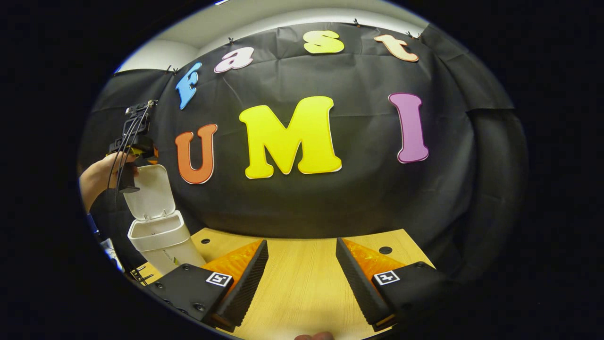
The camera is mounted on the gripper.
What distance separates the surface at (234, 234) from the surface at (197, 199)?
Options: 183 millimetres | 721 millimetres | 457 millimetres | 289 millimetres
289 millimetres

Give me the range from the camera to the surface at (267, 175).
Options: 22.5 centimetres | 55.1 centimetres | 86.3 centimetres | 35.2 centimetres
55.1 centimetres

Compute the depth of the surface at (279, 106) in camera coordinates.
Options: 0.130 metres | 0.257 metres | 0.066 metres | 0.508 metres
0.508 metres

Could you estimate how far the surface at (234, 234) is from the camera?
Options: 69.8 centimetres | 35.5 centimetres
69.8 centimetres

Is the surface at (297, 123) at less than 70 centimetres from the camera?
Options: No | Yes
Yes

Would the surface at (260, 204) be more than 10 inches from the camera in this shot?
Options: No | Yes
Yes

